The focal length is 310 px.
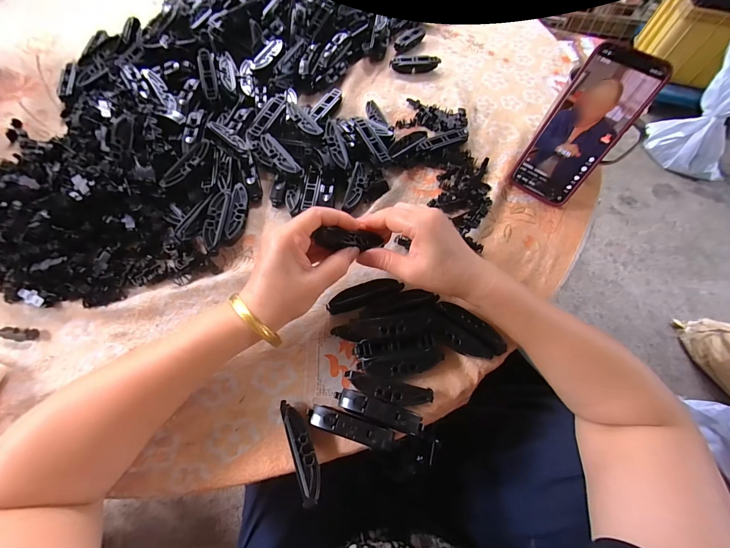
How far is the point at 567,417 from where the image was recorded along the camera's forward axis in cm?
31.3

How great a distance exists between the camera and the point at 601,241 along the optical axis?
1027 millimetres

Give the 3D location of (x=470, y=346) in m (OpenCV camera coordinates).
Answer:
(0.101, 0.070, 0.295)

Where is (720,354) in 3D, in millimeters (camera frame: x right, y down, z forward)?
(965, 218, 831)

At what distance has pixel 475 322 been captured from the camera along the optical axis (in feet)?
0.999

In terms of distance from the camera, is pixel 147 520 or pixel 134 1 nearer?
pixel 134 1

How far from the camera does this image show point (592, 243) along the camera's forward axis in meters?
1.036

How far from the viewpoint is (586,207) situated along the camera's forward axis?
37.3 cm

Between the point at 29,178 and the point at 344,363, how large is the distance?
0.376 meters

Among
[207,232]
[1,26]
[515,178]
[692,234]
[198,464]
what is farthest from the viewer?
[692,234]

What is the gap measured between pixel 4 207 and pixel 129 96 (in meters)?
0.183

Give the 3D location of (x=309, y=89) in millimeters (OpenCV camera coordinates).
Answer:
(-80, -268, 446)

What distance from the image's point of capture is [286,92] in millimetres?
426

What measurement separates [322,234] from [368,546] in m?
0.265

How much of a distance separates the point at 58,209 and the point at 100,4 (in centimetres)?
48.8

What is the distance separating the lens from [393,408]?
0.882ft

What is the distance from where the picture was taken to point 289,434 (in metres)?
0.254

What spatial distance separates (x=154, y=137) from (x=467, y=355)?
0.414m

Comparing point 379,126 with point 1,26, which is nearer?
point 379,126

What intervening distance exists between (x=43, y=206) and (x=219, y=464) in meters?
0.304

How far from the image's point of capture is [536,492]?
329 mm

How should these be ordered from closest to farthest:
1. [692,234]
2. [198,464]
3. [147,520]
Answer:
[198,464]
[147,520]
[692,234]

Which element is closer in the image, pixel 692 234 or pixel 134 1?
pixel 134 1
